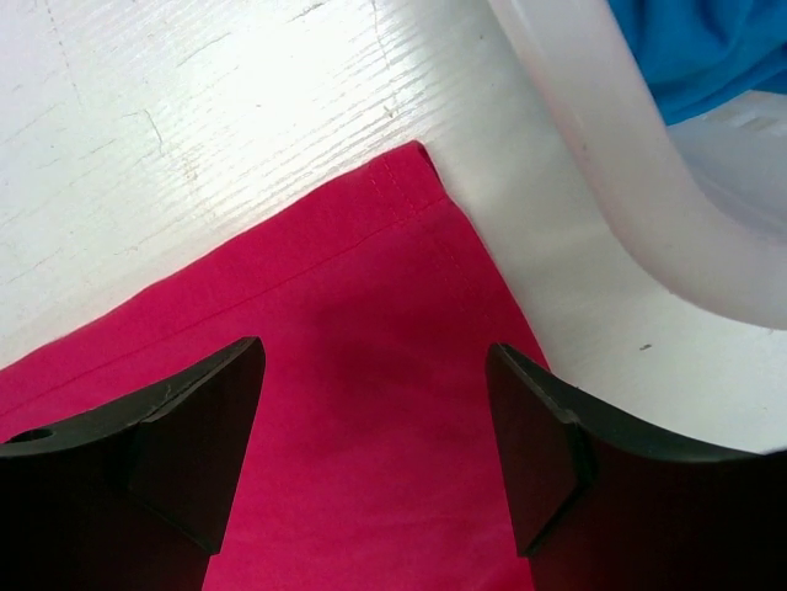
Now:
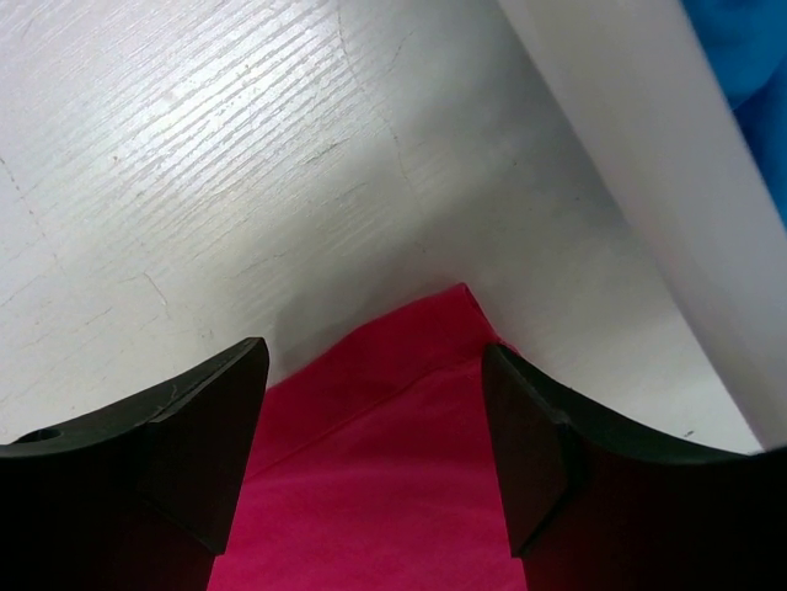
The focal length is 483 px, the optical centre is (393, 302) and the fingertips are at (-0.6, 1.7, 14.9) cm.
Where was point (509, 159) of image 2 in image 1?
[476, 33]
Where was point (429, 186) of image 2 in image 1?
[400, 52]
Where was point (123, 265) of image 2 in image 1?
[128, 100]
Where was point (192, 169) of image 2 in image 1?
[195, 14]
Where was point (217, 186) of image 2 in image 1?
[214, 32]
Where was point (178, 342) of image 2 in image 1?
[167, 181]
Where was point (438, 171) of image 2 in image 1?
[409, 38]
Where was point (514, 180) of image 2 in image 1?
[477, 53]
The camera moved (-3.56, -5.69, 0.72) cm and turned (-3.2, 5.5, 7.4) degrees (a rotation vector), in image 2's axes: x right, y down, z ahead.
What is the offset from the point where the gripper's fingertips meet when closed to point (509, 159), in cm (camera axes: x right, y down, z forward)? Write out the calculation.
Match in image 1: (476, 33)
Lens distortion: small
Without the rotation = (476, 33) rotated by (3.2, -5.5, -7.4) degrees = (393, -7)
Shift in y = -7 - 159 = -166 px
Pixels from centre = -7 - 302 = -309 px
Depth = (focal length * move down - pixels from centre * move ahead) / shift = (483 * (-5.69) - (-309) * 0.72) / (-166) = (-2748.27 - (-222.48)) / (-166) = -2525.79 / (-166) = 15.2 cm
Right of the camera = (x - centre x) * depth / focal length = (509 - 393) * 15.2 / 483 = 3.7 cm
Down from the camera = (y - centre y) * depth / focal length = (159 - 302) * 15.2 / 483 = -4.5 cm
From the fingertips = (right, down, depth) - fingertips = (3.7, -4.5, 15.2) - (-0.6, 1.7, 14.9) = (4.3, -6.2, 0.3) cm
Between the fingers? no
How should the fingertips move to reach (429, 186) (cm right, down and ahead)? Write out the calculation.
Match in image 1: (400, 52)
Lens distortion: small
Without the rotation = (400, 52) rotated by (3.2, -5.5, -7.4) degrees = (318, 19)
Shift in y = 19 - 186 = -167 px
Pixels from centre = 19 - 302 = -283 px
Depth = (focal length * move down - pixels from centre * move ahead) / shift = (483 * (-5.69) - (-283) * 0.72) / (-167) = (-2748.27 - (-203.76)) / (-167) = -2544.51 / (-167) = 15.2 cm
Right of the camera = (x - centre x) * depth / focal length = (429 - 393) * 15.2 / 483 = 1.1 cm
Down from the camera = (y - centre y) * depth / focal length = (186 - 302) * 15.2 / 483 = -3.7 cm
From the fingertips = (right, down, depth) - fingertips = (1.1, -3.7, 15.2) - (-0.6, 1.7, 14.9) = (1.7, -5.4, 0.3) cm
Between the fingers? no
